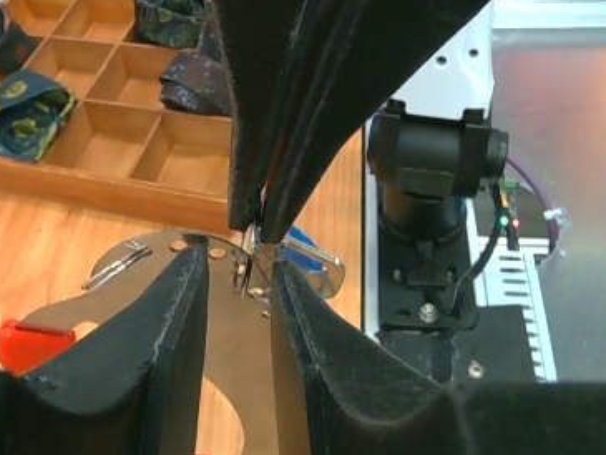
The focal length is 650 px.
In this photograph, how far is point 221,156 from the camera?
0.592 meters

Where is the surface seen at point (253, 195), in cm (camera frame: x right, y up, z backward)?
(-1.0, 0.7, -13.3)

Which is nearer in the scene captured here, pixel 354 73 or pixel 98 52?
pixel 354 73

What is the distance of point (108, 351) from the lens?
8.6cm

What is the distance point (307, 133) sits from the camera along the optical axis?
115 mm

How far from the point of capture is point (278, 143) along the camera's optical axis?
0.396 ft

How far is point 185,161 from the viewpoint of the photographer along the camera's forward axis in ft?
1.936

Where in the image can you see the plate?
(236, 399)

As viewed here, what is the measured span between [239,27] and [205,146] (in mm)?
503

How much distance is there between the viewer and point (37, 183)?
555 millimetres

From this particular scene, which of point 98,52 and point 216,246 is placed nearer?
point 216,246

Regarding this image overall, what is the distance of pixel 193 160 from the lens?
1.939 ft

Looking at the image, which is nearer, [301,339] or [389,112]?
[301,339]

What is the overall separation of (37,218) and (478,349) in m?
0.384

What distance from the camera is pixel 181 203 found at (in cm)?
52.7

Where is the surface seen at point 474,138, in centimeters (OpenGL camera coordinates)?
(10.5, 5.6, -41.1)

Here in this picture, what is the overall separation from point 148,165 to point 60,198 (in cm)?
8.6

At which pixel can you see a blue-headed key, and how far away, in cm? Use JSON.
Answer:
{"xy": [319, 264], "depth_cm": 16.2}

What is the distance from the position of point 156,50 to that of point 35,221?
0.671 feet
